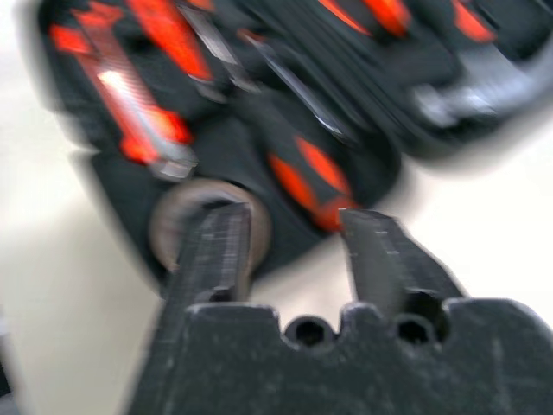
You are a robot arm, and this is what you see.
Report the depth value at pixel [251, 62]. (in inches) Roughly 7.5 in.
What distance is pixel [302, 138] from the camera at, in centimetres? 17.0 cm.
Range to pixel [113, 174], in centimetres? Pixel [113, 174] sits about 16.7 cm away.
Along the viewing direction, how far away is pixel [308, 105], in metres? I'd estimate 0.178 m.
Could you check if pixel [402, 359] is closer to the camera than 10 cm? yep
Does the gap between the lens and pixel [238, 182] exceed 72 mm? yep
